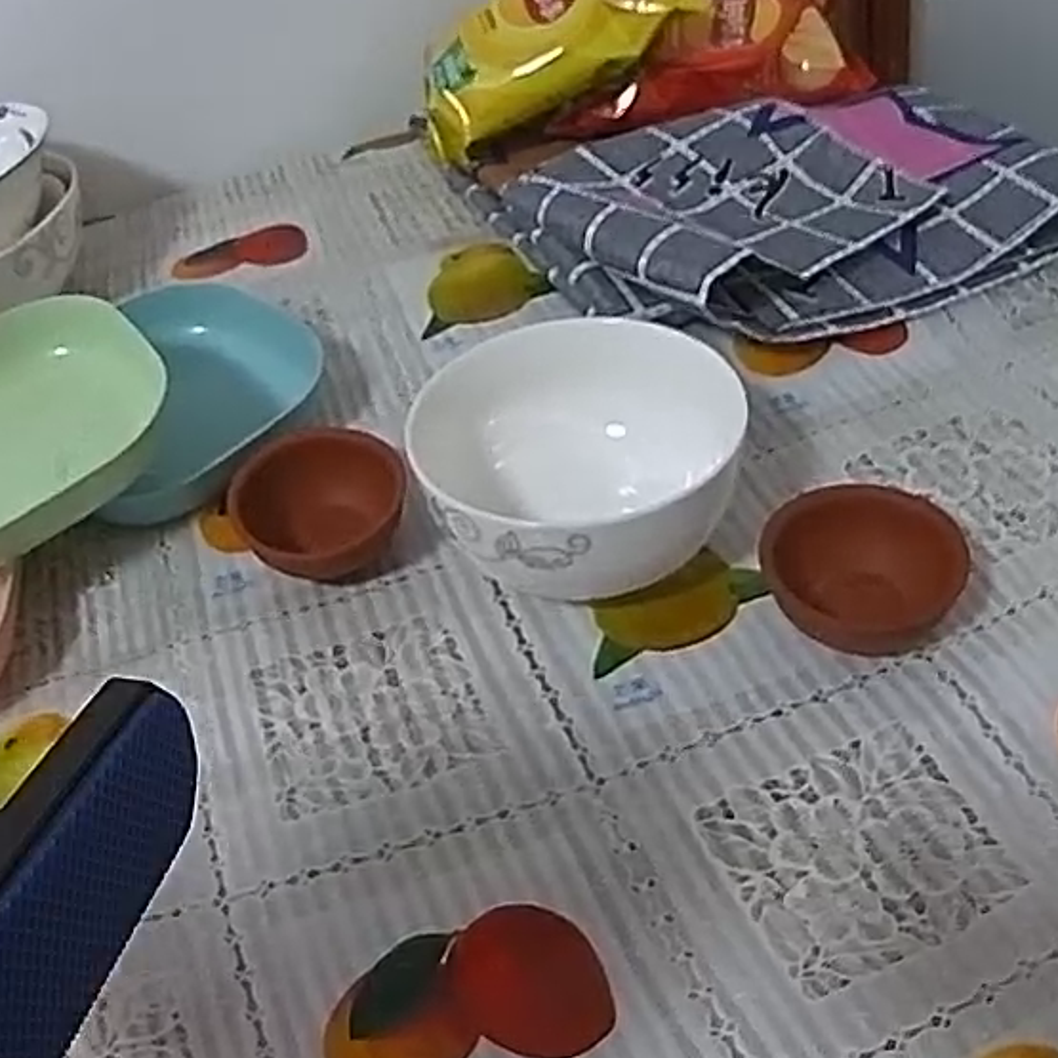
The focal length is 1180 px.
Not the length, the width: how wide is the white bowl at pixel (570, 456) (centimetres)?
about 11.8 centimetres
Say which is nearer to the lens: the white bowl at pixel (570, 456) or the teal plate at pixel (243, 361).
the white bowl
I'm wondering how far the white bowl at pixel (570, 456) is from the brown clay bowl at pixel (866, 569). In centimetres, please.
about 12.6 centimetres
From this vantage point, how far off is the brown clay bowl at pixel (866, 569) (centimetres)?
about 41.3 centimetres
